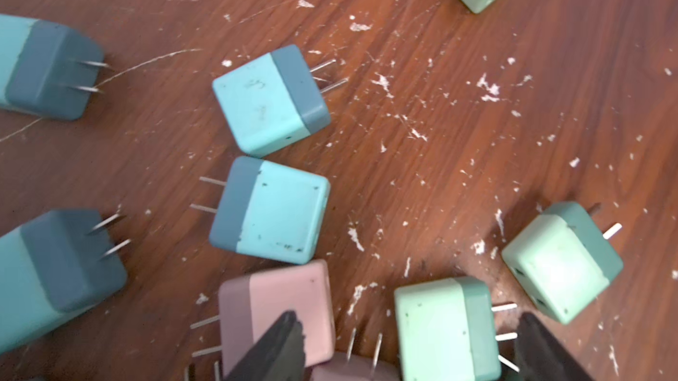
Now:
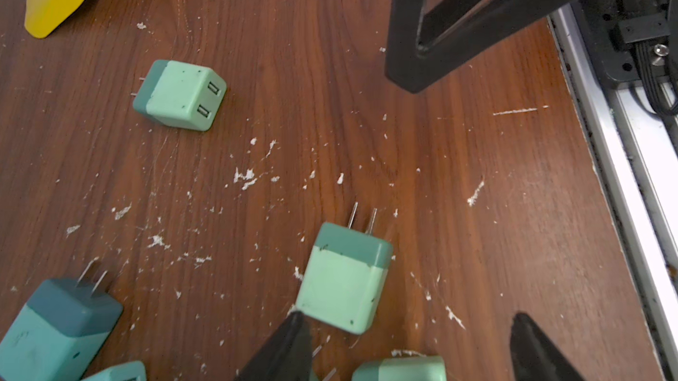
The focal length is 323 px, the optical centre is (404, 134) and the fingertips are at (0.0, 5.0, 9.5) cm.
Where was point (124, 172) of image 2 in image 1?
out of view
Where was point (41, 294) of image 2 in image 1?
[286, 57]
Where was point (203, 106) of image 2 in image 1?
out of view
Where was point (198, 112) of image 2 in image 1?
out of view
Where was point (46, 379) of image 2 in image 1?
[263, 141]
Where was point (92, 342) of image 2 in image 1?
[301, 134]
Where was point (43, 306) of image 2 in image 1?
[288, 72]
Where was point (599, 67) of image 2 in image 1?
out of view
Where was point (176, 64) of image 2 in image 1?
out of view
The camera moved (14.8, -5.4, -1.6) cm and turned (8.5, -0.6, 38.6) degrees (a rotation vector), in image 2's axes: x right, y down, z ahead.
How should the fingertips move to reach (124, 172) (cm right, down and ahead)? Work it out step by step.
In image 1: out of view, so can't triangulate
Estimated depth: about 23.5 cm
Right of the camera: about -20.4 cm
Down from the camera: about 2.5 cm
From the fingertips = (right, down, depth) - fingertips = (-20.4, 2.5, 23.5) - (0.0, 5.0, 9.5) = (-20.4, -2.5, 14.0) cm
If I closed now, would that point be between the fingertips? no
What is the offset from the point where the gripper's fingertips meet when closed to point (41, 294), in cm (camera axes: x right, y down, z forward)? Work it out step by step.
In image 1: (286, 57)
Lens distortion: small
Corrected for the turn = (286, 57) rotated by (-8.5, 0.6, -38.6) degrees = (284, 191)
Shift in x = 284 - 41 = 243 px
Pixels from centre = 284 - 404 = -120 px
Depth = (focal length * move right - pixels from centre * move ahead) / shift = (323 * 14.8 - (-120) * (-1.6)) / 243 = (4780.4 - 192) / 243 = 4588.4 / 243 = 18.9 cm
Right of the camera: about -21.4 cm
Down from the camera: about 8.7 cm
From the fingertips = (right, down, depth) - fingertips = (-21.4, 8.7, 18.9) - (0.0, 5.0, 9.5) = (-21.4, 3.7, 9.4) cm
If I closed now, would that point be between the fingertips? no
